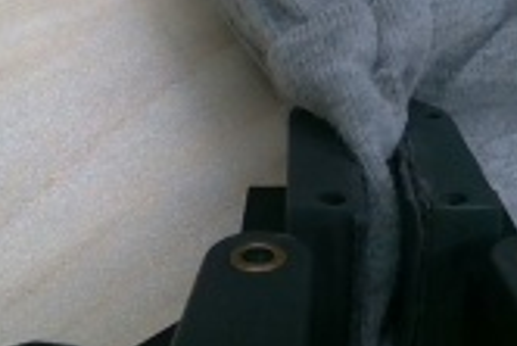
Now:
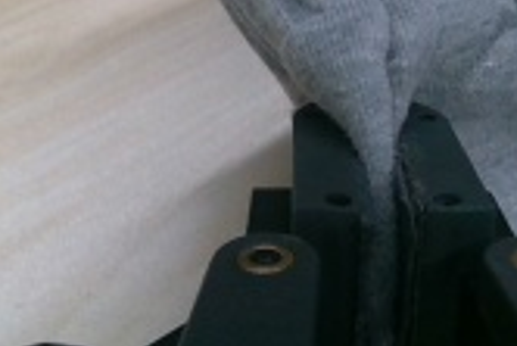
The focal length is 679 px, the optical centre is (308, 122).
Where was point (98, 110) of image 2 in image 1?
out of view
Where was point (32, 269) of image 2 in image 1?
out of view
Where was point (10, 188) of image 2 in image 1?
out of view
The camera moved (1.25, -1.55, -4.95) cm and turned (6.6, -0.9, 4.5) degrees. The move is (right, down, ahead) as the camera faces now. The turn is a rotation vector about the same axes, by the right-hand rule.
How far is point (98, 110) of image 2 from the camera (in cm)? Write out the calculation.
Same point in image 1: out of view, so can't triangulate
Estimated depth ≈ 18.1 cm
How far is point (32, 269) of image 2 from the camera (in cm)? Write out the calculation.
Same point in image 1: out of view, so can't triangulate
Estimated depth ≈ 15.9 cm
